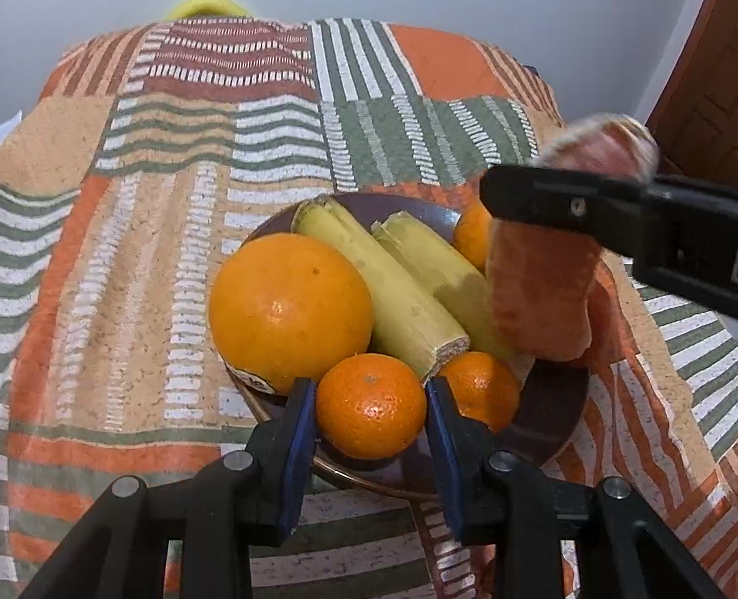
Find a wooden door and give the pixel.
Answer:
(730, 89)

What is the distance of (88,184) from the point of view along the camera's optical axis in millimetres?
215

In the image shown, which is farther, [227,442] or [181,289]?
[181,289]

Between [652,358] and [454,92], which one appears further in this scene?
[454,92]

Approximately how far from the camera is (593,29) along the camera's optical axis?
1.122 m

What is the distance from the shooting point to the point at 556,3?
101.4 cm

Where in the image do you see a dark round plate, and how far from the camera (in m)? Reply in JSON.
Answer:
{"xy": [551, 420], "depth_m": 0.162}

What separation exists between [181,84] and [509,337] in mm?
345

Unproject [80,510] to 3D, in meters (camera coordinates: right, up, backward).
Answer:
(-0.118, -0.087, -0.107)

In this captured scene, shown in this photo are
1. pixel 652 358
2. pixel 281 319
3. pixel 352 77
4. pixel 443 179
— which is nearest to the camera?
pixel 281 319

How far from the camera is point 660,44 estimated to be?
1.185m

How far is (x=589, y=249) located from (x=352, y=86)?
325 millimetres

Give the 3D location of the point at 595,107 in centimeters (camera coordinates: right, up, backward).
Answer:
(113.0, 95.5, -150.1)

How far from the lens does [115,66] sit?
27.0 cm

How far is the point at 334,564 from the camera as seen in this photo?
12.5cm

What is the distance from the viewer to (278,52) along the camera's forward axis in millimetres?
348

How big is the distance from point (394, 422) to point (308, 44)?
443mm

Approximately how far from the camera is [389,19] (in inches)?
39.61

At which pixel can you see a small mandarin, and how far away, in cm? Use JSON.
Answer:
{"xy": [483, 386], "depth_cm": 14.2}

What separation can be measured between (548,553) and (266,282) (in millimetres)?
113
